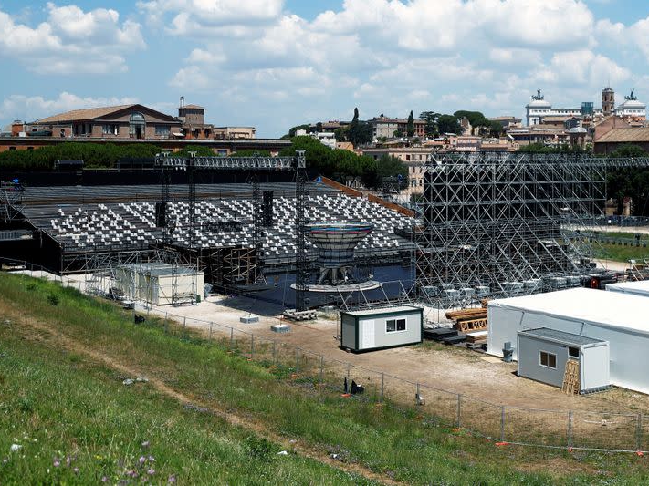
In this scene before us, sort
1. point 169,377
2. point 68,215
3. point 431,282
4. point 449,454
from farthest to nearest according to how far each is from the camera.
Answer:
point 68,215
point 431,282
point 169,377
point 449,454

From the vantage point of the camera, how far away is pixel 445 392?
1179 inches

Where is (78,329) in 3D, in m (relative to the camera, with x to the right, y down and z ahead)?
(-9.63, 3.39, 33.13)

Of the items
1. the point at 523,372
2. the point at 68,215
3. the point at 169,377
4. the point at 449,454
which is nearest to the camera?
the point at 449,454

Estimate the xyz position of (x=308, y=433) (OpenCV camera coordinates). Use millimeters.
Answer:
(-402, 4940, 22059)

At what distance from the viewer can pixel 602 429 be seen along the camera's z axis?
84.5 feet

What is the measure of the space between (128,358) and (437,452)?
12.1m

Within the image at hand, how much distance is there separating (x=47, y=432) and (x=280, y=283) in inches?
1665

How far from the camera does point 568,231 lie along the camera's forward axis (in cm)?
6076

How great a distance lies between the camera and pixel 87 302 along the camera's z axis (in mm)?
45482

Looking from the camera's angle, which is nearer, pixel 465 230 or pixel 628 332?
pixel 628 332

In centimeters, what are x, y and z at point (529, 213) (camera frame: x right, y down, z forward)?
(1404, -200, 5852)

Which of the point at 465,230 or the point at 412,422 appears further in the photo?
the point at 465,230

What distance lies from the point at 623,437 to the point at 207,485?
1631 centimetres

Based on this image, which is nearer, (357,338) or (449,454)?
(449,454)

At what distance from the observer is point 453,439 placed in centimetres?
2406

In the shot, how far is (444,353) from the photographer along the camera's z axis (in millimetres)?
36873

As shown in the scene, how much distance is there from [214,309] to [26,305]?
41.3ft

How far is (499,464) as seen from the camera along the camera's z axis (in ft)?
71.7

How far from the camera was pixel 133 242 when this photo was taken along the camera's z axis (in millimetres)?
63397

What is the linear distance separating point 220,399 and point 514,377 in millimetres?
12913

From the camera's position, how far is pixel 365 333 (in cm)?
3691

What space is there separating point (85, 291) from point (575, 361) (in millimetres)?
31781
